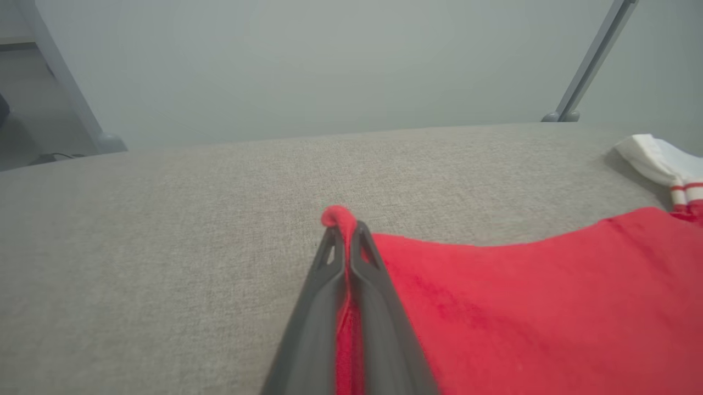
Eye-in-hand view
Q1. Of the two, the spot at pixel (62, 323) and the spot at pixel (573, 115), which is closest to the camera?
A1. the spot at pixel (62, 323)

Q2. depth of the spot at pixel (79, 376)
Round it.
A2. 0.09 metres

Q3. Relative to the camera, is the spot at pixel (143, 120) farther off than the spot at pixel (113, 49)? Yes or no?
A3. yes

Q4. Distance between the spot at pixel (79, 376) and the spot at pixel (143, 120) please
Round it.
A4. 0.51 metres

